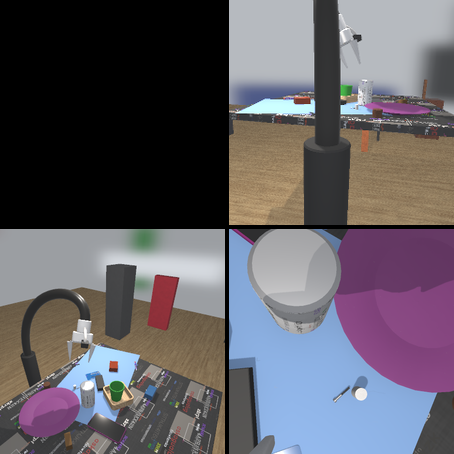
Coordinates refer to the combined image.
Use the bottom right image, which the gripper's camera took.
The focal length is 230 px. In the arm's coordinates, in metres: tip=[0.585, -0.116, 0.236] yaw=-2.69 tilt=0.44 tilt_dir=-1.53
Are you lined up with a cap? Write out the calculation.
Cap: pixel (359, 393)
Spot straight below the gripper: (329, 393)
Gap right in the picture ≈ 0.032 m
Gap up in the picture ≈ 0.001 m
Picture right, in the arm's axes = (cos(yaw), sin(yaw)) = (cos(-2.69), sin(-2.69)) = (-0.900, -0.436)
Picture up, in the arm's axes = (-sin(yaw), cos(yaw)) = (0.436, -0.900)
Move = gap right × picture right + gap up × picture up = 0.032 × (-0.900, -0.436) + 0.001 × (0.436, -0.900) = (-0.028, -0.015) m
Goal = tip + move = (0.585, -0.116) + (-0.028, -0.015) = (0.557, -0.131) m
Length of the move = √((-0.028)² + (-0.015)²) = 0.032 m
Lined up (within 0.02 m)? 0.032 ≥ 0.02, so no
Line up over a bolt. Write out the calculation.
Bolt: pixel (340, 395)
Spot straight below the gripper: (329, 393)
Gap right in the picture ≈ 0.013 m
Gap up in the picture ≈ -0.002 m
Picture right, in the arm's axes = (cos(yaw), sin(yaw)) = (cos(-2.69), sin(-2.69)) = (-0.900, -0.436)
Picture up, in the arm's axes = (-sin(yaw), cos(yaw)) = (0.436, -0.900)
Move = gap right × picture right + gap up × picture up = 0.013 × (-0.900, -0.436) + (-0.002) × (0.436, -0.900) = (-0.013, -0.004) m
Goal = tip + move = (0.585, -0.116) + (-0.013, -0.004) = (0.572, -0.120) m
Length of the move = √((-0.013)² + (-0.004)²) = 0.014 m
Lined up to begin with (within 0.02 m)? 0.014 < 0.02, so yes
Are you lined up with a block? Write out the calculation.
Block: pixel (232, 411)
Spot straight below the gripper: (329, 393)
Gap right in the picture ≈ -0.101 m
Gap up in the picture ≈ -0.014 m
Picture right, in the arm's axes = (cos(yaw), sin(yaw)) = (cos(-2.69), sin(-2.69)) = (-0.900, -0.436)
Picture up, in the arm's axes = (-sin(yaw), cos(yaw)) = (0.436, -0.900)
Move = gap right × picture right + gap up × picture up = -0.101 × (-0.900, -0.436) + (-0.014) × (0.436, -0.900) = (0.085, 0.057) m
Goal = tip + move = (0.585, -0.116) + (0.085, 0.057) = (0.670, -0.059) m
Length of the move = √(0.085² + 0.057²) = 0.102 m
Lined up (within 0.02 m)? 0.102 ≥ 0.02, so no
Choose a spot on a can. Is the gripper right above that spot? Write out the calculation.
Can: pixel (294, 277)
Spot straight below the gripper: (329, 393)
Gap right in the picture ≈ -0.037 m
Gap up in the picture ≈ 0.095 m
Picture right, in the arm's axes = (cos(yaw), sin(yaw)) = (cos(-2.69), sin(-2.69)) = (-0.900, -0.436)
Picture up, in the arm's axes = (-sin(yaw), cos(yaw)) = (0.436, -0.900)
Move = gap right × picture right + gap up × picture up = -0.037 × (-0.900, -0.436) + 0.095 × (0.436, -0.900) = (0.075, -0.069) m
Goal = tip + move = (0.585, -0.116) + (0.075, -0.069) = (0.660, -0.185) m
Length of the move = √(0.075² + (-0.069)²) = 0.102 m
Lined up (within 0.02 m)? 0.102 ≥ 0.02, so no
